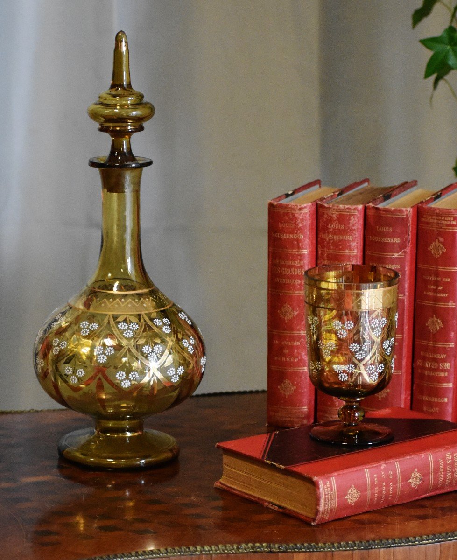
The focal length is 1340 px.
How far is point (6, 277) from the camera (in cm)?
140.8
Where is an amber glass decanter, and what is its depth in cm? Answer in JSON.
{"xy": [118, 313], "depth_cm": 101.5}
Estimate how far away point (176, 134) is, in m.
1.44
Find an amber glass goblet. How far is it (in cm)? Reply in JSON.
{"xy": [350, 343], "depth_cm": 97.8}
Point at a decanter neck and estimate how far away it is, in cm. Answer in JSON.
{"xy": [121, 233], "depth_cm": 103.6}
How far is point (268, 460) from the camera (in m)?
0.95
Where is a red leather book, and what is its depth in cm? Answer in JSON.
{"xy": [291, 302], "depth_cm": 110.9}
